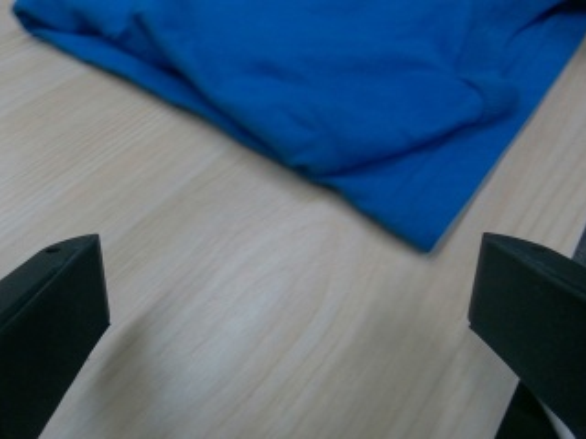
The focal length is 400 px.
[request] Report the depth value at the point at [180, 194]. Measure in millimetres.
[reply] 131
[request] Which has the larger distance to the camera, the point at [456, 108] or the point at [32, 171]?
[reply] point at [456, 108]
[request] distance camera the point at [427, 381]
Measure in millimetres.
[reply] 103
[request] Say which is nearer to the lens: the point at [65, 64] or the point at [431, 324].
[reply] point at [431, 324]
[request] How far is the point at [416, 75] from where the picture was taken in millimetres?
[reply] 167
